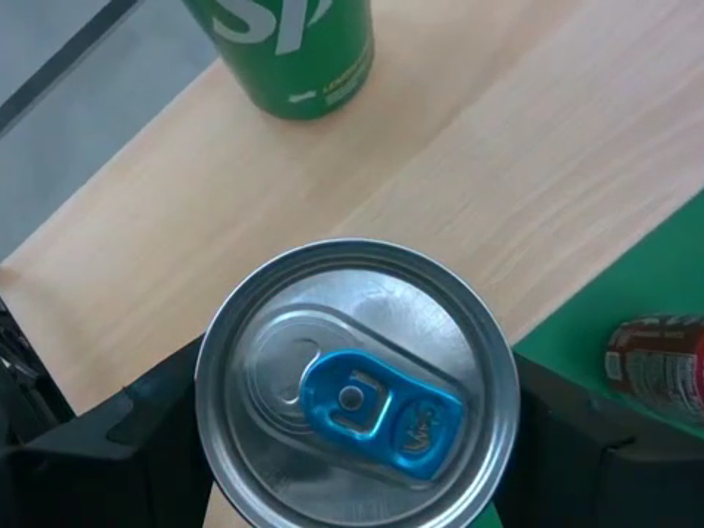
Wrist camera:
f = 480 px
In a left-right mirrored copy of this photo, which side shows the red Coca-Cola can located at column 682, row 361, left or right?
left
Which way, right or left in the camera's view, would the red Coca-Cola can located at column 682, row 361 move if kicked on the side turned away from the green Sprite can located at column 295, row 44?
left
